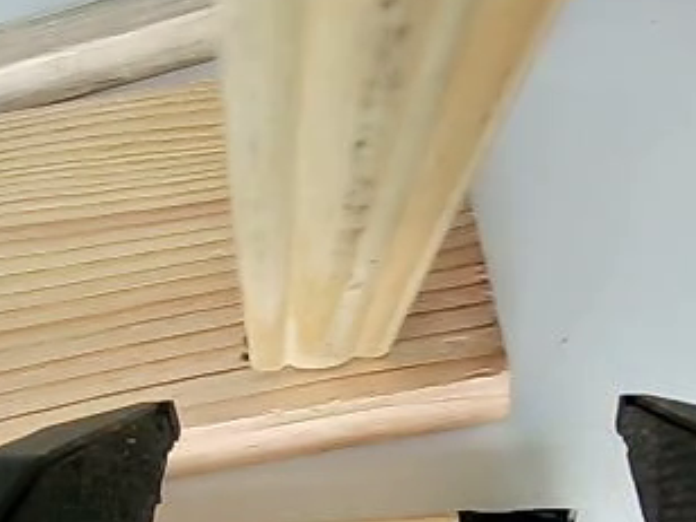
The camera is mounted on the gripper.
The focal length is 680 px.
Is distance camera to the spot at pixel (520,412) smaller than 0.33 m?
Yep
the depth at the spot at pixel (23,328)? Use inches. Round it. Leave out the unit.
8
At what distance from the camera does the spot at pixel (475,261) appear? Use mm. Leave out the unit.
197
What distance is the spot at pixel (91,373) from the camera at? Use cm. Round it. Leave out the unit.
19
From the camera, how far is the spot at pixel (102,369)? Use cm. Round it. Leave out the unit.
19
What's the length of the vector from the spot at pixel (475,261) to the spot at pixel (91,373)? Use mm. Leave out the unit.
112
